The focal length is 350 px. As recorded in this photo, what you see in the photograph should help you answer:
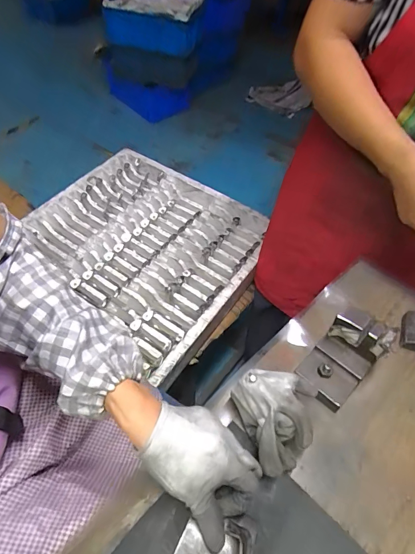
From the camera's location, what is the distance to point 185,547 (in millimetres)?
295

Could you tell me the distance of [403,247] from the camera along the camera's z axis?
1.895 ft

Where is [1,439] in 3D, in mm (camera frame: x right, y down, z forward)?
(-230, 181, 384)

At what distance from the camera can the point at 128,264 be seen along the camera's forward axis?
0.858m

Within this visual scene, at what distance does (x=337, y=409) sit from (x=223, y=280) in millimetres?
481

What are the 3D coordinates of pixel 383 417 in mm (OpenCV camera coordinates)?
(200, 160, 402)

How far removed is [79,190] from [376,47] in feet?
2.482

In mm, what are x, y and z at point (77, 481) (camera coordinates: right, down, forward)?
(-160, 250, 421)

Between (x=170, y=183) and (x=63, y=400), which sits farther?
(x=170, y=183)

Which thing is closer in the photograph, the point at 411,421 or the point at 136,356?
the point at 136,356

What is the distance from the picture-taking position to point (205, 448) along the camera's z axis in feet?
1.005

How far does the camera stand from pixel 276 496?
0.345 meters

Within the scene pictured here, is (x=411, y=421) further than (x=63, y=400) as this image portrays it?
Yes

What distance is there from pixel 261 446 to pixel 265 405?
0.039m

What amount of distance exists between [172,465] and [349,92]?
1.876 feet

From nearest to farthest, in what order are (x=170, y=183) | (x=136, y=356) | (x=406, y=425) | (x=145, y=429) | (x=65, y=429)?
(x=145, y=429), (x=136, y=356), (x=406, y=425), (x=65, y=429), (x=170, y=183)

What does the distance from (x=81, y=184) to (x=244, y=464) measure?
868mm

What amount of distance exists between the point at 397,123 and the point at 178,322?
1.733ft

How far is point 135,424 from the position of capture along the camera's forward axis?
310 millimetres

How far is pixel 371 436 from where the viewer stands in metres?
0.390

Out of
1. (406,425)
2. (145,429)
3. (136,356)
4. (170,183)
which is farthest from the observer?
(170,183)

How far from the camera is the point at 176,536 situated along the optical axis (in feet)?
1.054

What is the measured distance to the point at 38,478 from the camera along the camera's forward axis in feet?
1.345
